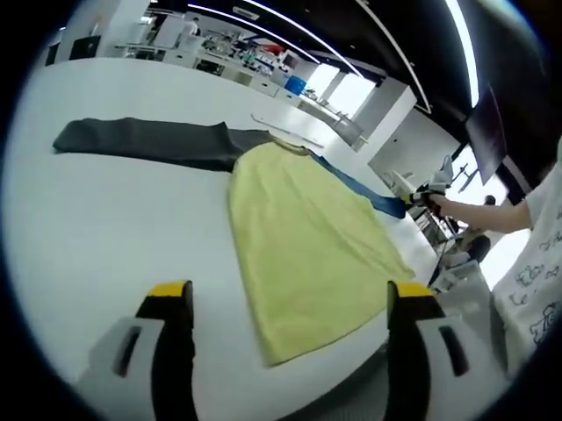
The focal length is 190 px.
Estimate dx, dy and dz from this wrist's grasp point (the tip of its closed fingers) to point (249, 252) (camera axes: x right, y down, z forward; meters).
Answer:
(-0.038, -0.002, 0.057)

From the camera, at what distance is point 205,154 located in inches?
9.72

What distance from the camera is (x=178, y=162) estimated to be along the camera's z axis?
0.21m

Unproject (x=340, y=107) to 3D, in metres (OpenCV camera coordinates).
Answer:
(1.652, -3.150, 5.223)

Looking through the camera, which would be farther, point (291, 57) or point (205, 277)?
point (291, 57)

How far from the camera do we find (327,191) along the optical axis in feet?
1.26

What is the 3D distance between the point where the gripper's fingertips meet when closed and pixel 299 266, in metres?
0.08

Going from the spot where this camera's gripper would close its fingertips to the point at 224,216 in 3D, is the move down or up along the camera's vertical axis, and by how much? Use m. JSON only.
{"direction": "up", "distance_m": 0.038}

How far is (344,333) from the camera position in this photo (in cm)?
16.0

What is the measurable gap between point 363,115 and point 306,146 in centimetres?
455.3

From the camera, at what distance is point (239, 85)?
0.82m

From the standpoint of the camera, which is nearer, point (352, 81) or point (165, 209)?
point (165, 209)

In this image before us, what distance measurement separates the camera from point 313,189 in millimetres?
350

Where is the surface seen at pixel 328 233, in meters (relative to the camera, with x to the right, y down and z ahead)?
(0.061, 0.045, 0.278)

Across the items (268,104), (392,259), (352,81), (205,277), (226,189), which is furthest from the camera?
(352,81)

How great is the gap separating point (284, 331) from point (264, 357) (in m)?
0.03

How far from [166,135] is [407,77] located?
4.98 m

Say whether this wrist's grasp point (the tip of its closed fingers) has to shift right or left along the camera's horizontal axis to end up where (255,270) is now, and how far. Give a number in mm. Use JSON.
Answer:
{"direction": "left", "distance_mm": 31}

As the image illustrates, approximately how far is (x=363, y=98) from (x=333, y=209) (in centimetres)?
583.7

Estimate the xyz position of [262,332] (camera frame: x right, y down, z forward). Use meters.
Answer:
(-0.023, 0.107, 0.126)

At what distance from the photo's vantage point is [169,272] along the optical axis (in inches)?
4.77

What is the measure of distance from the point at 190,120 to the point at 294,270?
33.2 cm

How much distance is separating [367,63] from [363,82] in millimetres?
951

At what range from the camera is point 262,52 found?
4.31 m

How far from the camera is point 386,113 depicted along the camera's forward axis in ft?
11.82

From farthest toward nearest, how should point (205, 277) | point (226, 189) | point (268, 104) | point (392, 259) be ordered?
point (268, 104), point (392, 259), point (226, 189), point (205, 277)

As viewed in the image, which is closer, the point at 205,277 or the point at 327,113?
the point at 205,277
